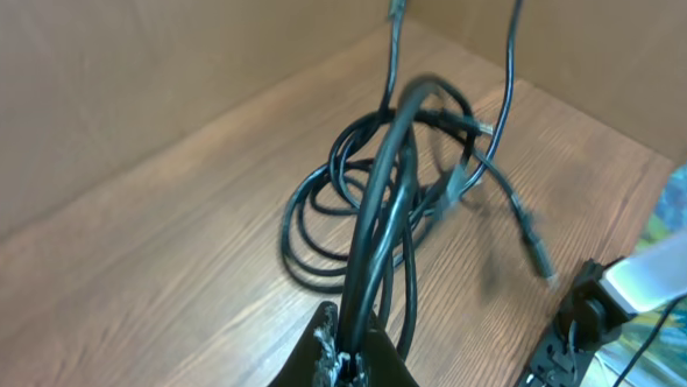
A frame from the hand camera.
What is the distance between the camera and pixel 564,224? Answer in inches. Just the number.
28.6
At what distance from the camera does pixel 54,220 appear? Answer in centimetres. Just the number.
66.2
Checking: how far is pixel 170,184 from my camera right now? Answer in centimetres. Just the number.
72.1
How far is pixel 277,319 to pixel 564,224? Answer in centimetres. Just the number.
56.5
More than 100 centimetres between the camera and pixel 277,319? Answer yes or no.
no
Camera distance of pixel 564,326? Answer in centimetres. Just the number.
54.0
